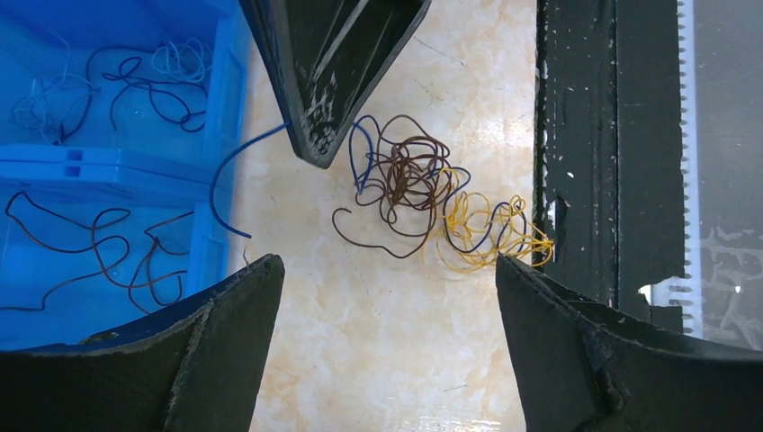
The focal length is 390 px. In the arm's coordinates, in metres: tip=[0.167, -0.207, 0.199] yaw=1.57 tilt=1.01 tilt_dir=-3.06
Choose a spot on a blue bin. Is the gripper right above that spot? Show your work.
Blue bin: at (70, 321)
Going straight down, the gripper lands at: (417, 268)
Offset right in the image ≈ -0.311 m
Offset up in the image ≈ -0.048 m
Image right, in the arm's axes = (cos(yaw), sin(yaw)) = (cos(1.57), sin(1.57)) = (0.001, 1.000)
Image up, in the arm's axes = (-sin(yaw), cos(yaw)) = (-1.000, 0.001)
Move = offset right * image right + offset up * image up = -0.311 * (0.001, 1.000) + (-0.048) * (-1.000, 0.001) = (0.048, -0.311) m
New position = tip + move = (0.167, -0.207) + (0.048, -0.311) = (0.215, -0.518) m
Length of the move = sqrt(0.048^2 + (-0.311)^2) = 0.315 m
Lined up (within 0.02 m)? 0.315 >= 0.02, so no
